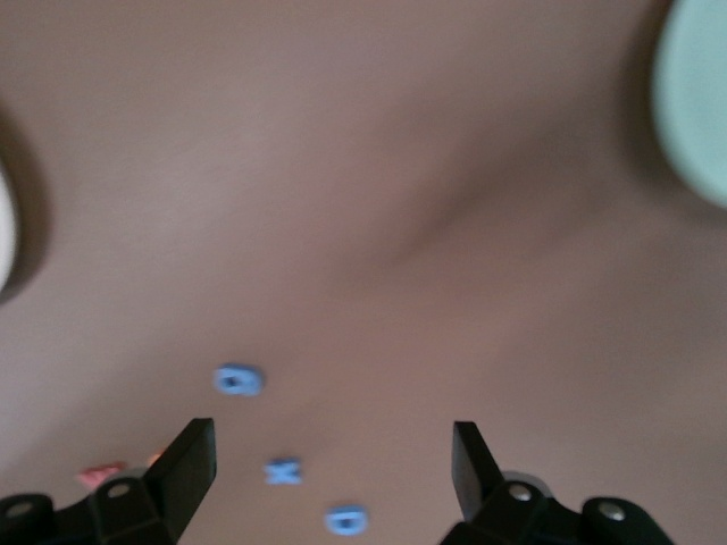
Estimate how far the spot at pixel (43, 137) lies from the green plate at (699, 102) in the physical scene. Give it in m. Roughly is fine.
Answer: 0.44m.
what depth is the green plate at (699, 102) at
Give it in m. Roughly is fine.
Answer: 0.29m.
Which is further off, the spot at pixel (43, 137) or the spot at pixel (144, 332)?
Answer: The spot at pixel (144, 332).
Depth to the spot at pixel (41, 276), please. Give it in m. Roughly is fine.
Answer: 0.33m.
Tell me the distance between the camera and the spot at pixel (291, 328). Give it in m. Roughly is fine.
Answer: 0.35m.
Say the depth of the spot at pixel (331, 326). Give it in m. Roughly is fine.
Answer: 0.35m.
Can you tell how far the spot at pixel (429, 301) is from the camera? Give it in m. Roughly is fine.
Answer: 0.34m.
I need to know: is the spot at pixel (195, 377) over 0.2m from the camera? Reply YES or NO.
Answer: YES.
